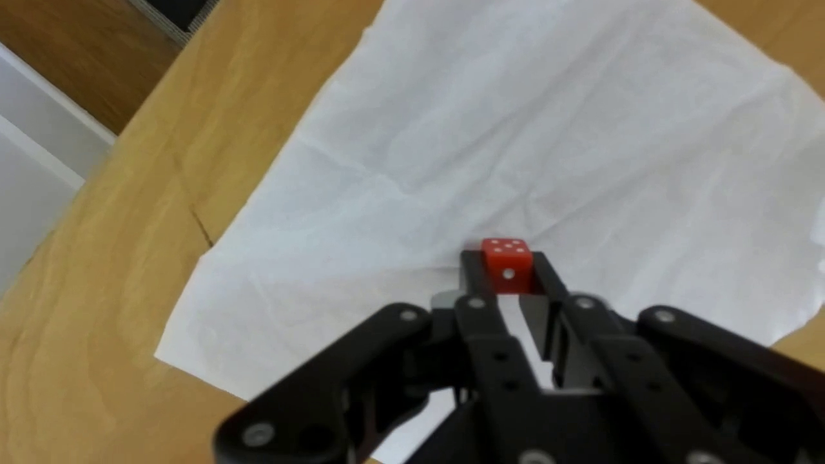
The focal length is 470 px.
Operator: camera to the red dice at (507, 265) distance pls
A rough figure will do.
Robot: Roughly 16 cm.
